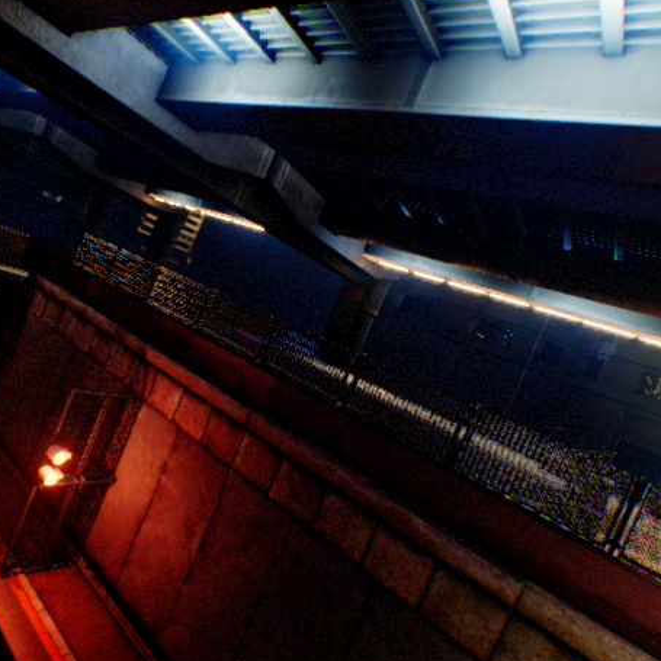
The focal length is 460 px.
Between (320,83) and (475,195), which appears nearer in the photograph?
(320,83)

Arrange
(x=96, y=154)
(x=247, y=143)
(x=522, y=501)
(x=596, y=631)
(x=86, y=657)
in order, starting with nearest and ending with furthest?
(x=596, y=631) → (x=522, y=501) → (x=86, y=657) → (x=247, y=143) → (x=96, y=154)

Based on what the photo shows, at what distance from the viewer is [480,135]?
10.6 m

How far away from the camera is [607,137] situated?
355 inches

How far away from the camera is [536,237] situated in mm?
19878

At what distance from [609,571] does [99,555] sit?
11.9 metres

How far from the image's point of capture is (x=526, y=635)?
23.6 feet

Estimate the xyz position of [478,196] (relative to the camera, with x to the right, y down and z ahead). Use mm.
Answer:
(5457, -5027, 18007)

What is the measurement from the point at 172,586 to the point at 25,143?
3950 centimetres

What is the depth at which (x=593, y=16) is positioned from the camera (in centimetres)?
840

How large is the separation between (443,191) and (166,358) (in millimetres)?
12624

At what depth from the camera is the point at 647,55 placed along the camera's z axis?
8563 mm

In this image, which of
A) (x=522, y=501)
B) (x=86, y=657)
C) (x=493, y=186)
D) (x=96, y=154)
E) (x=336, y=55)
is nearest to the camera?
(x=522, y=501)

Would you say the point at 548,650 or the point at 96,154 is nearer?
the point at 548,650

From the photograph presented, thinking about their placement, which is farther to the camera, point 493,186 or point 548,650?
point 493,186

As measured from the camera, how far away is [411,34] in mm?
10653

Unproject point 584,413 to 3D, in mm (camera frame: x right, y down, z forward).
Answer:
(18786, 6191, 36611)

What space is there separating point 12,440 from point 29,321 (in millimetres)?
4448

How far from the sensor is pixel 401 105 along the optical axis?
1092 cm

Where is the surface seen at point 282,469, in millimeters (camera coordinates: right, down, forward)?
(-1071, 2976, 9879)

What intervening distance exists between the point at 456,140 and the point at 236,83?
7.35 m

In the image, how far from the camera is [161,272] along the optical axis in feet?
45.3

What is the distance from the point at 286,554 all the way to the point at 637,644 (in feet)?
18.9
